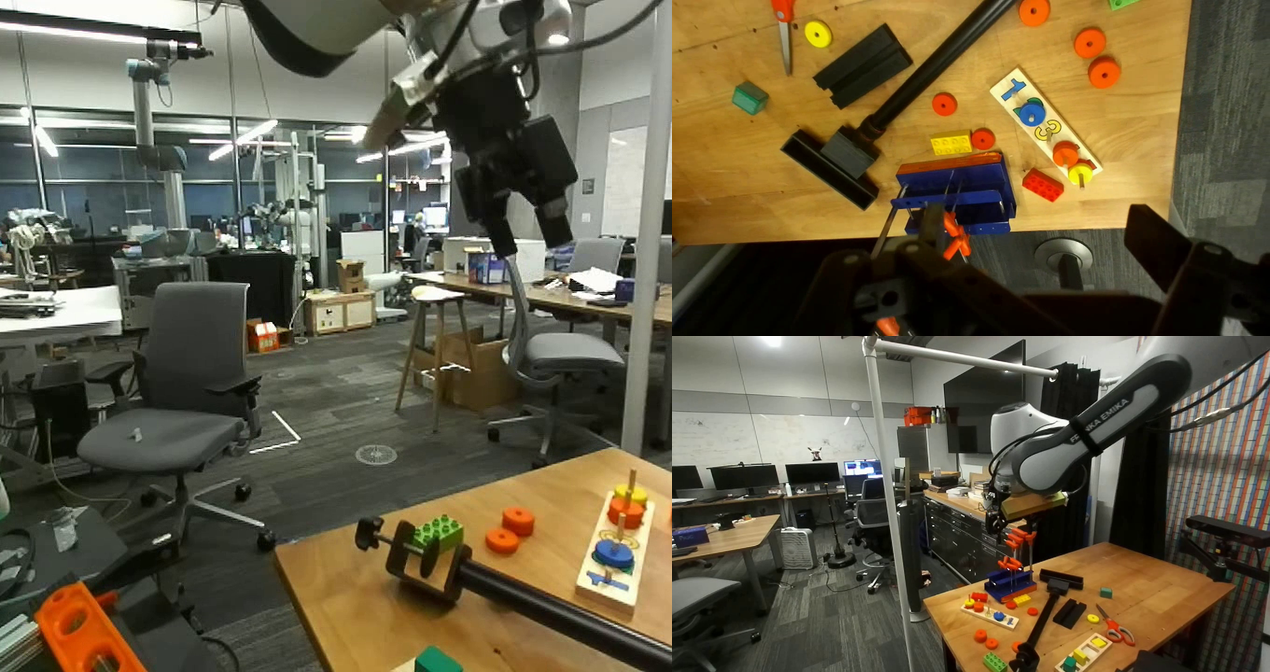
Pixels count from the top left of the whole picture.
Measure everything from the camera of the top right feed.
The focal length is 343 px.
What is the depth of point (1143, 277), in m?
1.776
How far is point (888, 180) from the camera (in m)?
0.663
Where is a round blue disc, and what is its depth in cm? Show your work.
Location: (1031, 110)
Edge pixels: (1018, 114), (1045, 114)
Size in pixels = 1045 - 1018 = 27 px
Physical size ≈ 3.8 cm
Distance from the camera = focal length * physical size / size in pixels = 343 * 3.8 / 27 = 48.3 cm
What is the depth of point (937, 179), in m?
0.593
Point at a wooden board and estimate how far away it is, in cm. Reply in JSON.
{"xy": [1063, 134], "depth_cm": 52.0}
